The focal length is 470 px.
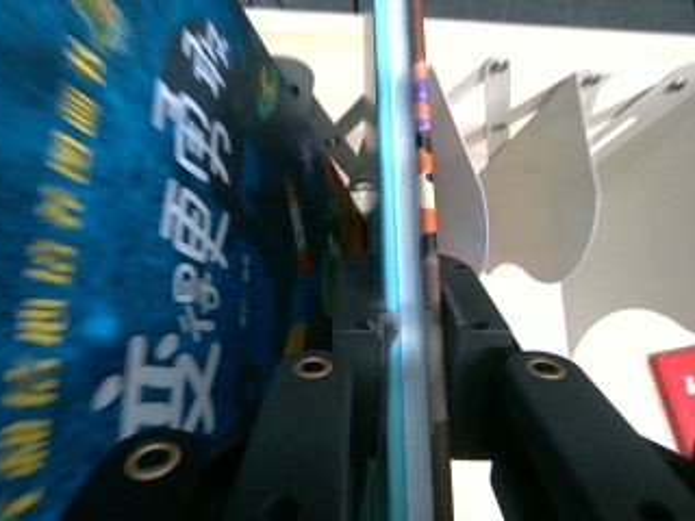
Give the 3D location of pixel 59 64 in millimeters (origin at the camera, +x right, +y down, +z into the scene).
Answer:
(-54, -37, 90)

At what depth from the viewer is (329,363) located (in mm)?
74

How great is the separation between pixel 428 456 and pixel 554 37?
47.5 centimetres

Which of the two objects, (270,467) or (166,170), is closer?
(270,467)

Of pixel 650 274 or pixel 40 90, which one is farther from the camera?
pixel 650 274

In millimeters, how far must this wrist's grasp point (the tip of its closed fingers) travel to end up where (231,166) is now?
70

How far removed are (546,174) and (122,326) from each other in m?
0.231

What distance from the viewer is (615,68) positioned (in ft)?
1.440

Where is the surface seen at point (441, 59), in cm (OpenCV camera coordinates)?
(8.4, -17.8, 41.6)

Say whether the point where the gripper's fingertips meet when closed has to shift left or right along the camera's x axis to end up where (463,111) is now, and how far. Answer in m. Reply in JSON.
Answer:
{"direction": "right", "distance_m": 0.056}

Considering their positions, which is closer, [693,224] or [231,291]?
[231,291]

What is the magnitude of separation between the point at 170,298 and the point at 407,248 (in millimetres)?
60

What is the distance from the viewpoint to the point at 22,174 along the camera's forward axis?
8.1 cm

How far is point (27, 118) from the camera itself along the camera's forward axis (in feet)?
0.270

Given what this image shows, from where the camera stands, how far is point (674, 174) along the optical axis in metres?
0.262

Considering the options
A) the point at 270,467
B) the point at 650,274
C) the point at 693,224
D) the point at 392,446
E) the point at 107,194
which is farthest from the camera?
the point at 650,274

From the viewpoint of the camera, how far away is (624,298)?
0.306 metres

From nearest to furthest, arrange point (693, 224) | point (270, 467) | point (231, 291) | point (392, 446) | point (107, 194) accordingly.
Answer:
1. point (270, 467)
2. point (392, 446)
3. point (107, 194)
4. point (231, 291)
5. point (693, 224)

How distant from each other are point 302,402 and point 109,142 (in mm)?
72

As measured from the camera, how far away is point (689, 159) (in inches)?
9.86

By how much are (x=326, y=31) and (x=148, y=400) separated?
380 millimetres

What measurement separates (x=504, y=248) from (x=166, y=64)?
0.795 feet

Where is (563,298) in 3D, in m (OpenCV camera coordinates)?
(0.169, 0.030, 0.363)

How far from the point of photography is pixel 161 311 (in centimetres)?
11.0

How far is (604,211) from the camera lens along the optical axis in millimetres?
324

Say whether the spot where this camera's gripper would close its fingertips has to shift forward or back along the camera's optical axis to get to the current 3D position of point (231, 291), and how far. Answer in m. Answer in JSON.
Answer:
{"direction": "forward", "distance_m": 0.027}

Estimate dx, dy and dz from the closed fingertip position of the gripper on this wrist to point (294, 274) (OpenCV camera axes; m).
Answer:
(-0.033, -0.002, 0.075)
